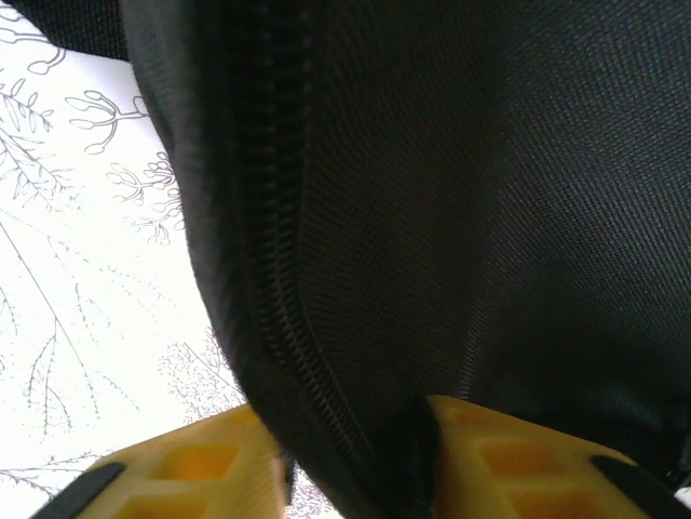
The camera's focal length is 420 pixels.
With respect to the fingers, the zipper teeth @ (x=265, y=271) is located on the left.
Per the wrist feed, pointing the jaws at the zipper teeth @ (x=265, y=271) needs a move up.
